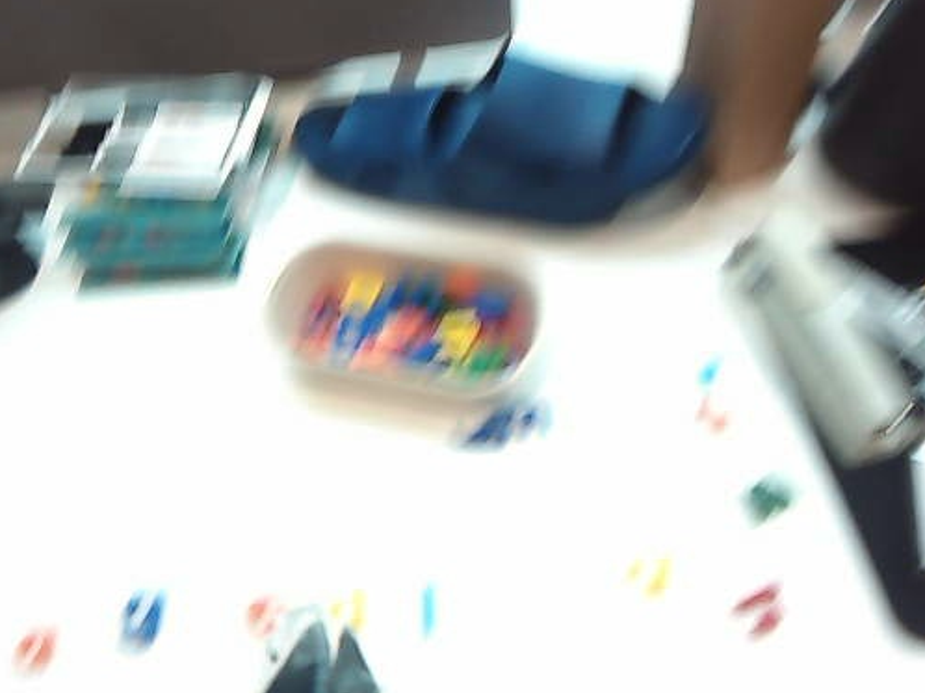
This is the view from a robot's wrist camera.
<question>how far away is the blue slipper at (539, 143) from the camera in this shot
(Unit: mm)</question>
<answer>approx. 579 millimetres</answer>
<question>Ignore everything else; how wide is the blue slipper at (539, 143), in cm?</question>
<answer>approx. 11.1 centimetres</answer>
